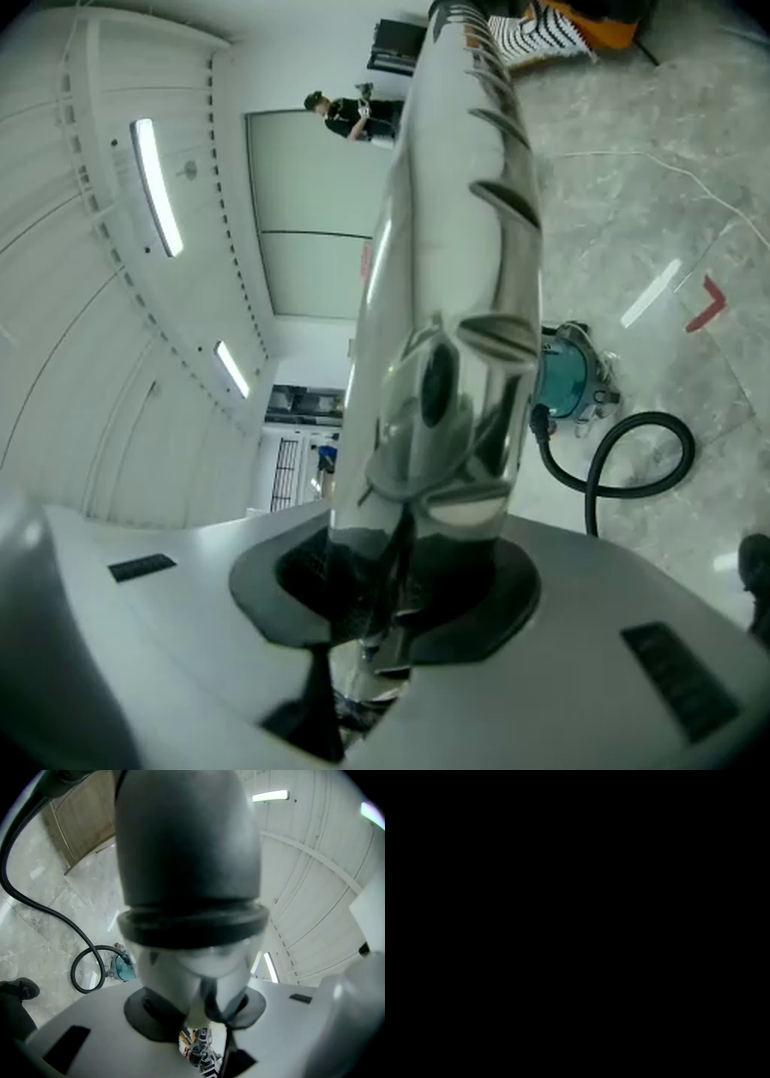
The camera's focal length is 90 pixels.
How far does the camera sit from the spot at <104, 902>? Answer in a sentence.
The photo places the spot at <104, 902> at a depth of 2.4 ft.
Report the point-to-point distance between the spot at <274, 915> and the spot at <272, 928>. Answer in a sentence.
The distance of the spot at <274, 915> from the spot at <272, 928> is about 1.2 ft.
Based on this photo, what's the distance between the spot at <118, 939> and the spot at <262, 975>? Answer in a sentence.
As the crow flies, the spot at <118, 939> to the spot at <262, 975> is 13.0 ft.
Q: distance between the spot at <104, 902> and the spot at <272, 884>? Answer in a sentence.
The spot at <104, 902> and the spot at <272, 884> sit about 10.6 ft from each other.
